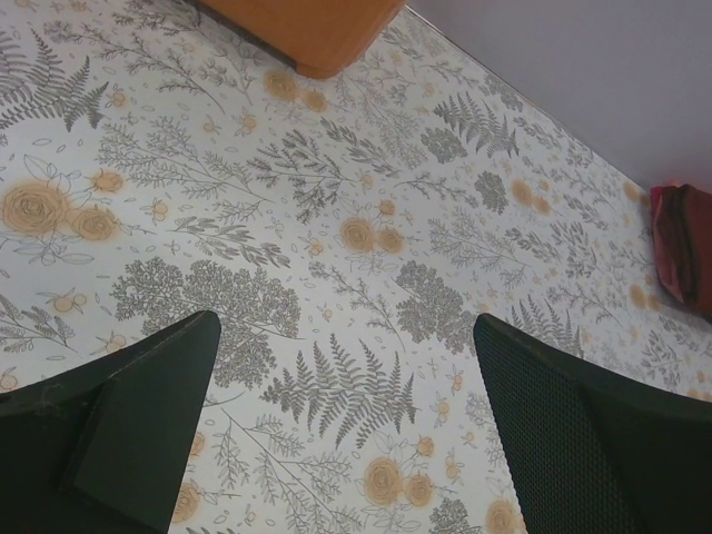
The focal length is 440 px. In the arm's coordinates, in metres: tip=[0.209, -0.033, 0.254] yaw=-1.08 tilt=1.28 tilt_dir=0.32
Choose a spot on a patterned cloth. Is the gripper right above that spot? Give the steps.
Patterned cloth: at (357, 211)
Where the gripper would land: (200, 386)
Gap right in the picture ≈ 0.139 m
Gap up in the picture ≈ 0.188 m
Picture right, in the arm's axes = (cos(yaw), sin(yaw)) = (cos(-1.08), sin(-1.08)) = (0.471, -0.882)
Picture up, in the arm's axes = (-sin(yaw), cos(yaw)) = (0.882, 0.471)
Move = gap right × picture right + gap up × picture up = 0.139 × (0.471, -0.882) + 0.188 × (0.882, 0.471) = (0.231, -0.034) m
Goal = tip + move = (0.209, -0.033) + (0.231, -0.034) = (0.440, -0.067) m
Distance to move = √(0.231² + (-0.034)²) = 0.233 m
Lined up (within 0.02 m)? 0.233 ≥ 0.02, so no
